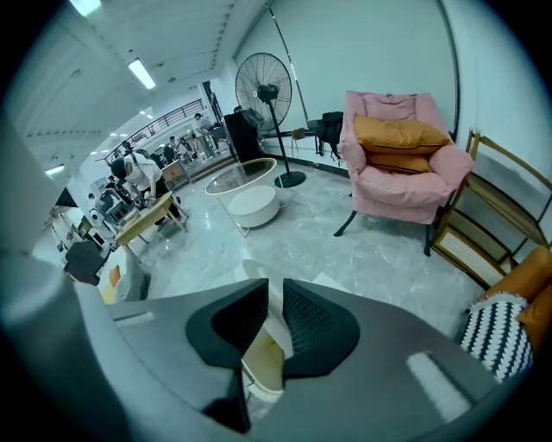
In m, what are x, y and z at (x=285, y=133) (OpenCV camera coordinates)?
(0.176, -1.618, 2.306)

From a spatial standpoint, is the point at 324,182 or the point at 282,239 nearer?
the point at 282,239

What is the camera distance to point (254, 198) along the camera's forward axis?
115.3 cm

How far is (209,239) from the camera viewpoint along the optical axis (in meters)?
1.196

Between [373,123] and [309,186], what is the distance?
959 mm

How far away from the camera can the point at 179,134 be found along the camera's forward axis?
14.831 ft

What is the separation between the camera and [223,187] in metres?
0.920

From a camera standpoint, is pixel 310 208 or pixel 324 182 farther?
pixel 324 182

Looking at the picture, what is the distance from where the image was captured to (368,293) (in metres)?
0.519

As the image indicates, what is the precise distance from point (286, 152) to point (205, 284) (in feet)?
7.177

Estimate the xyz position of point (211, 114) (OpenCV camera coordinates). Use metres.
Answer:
(-2.979, -4.663, 4.714)

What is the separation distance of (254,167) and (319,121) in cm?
124.8

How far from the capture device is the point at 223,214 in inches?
58.26

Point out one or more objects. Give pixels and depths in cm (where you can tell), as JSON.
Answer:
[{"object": "pink armchair", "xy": [401, 192]}, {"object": "round white table", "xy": [247, 196], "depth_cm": 121.7}, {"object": "standing fan", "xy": [267, 86]}, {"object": "thin white lid", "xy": [256, 274]}]

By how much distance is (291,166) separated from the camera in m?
2.063

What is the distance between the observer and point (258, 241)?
101.3 centimetres

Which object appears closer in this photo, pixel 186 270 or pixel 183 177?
pixel 186 270

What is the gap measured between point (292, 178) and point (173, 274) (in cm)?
169.2
